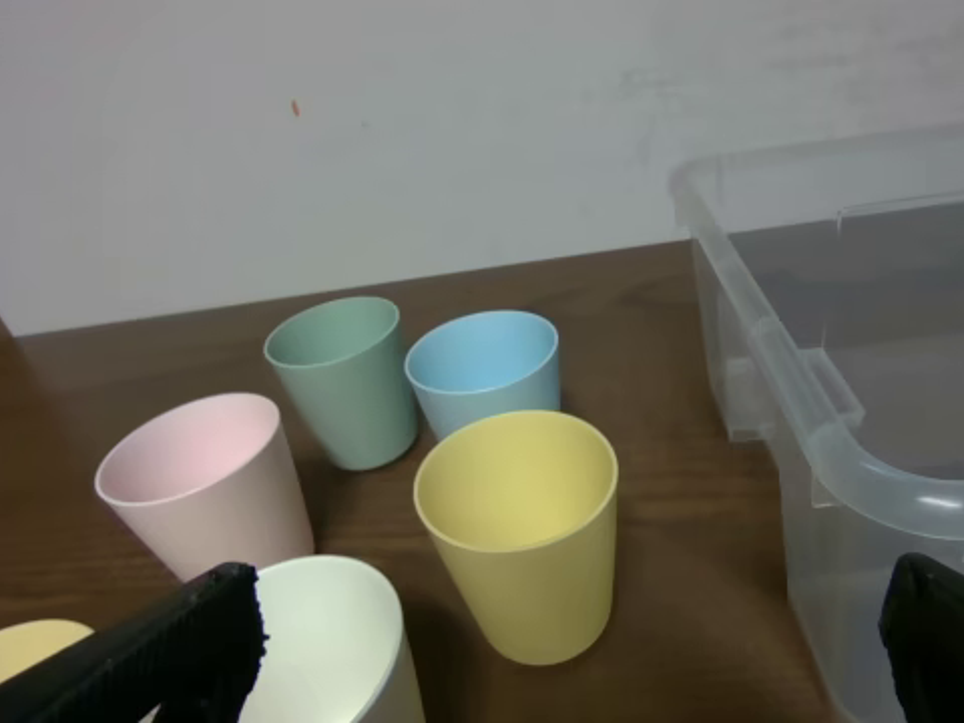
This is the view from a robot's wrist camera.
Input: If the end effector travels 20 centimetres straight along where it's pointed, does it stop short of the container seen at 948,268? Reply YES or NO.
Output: YES.
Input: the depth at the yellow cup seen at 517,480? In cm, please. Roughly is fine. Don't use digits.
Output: Twenty-eight centimetres.
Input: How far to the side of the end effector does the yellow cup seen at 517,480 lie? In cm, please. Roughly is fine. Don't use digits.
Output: Left: two centimetres.
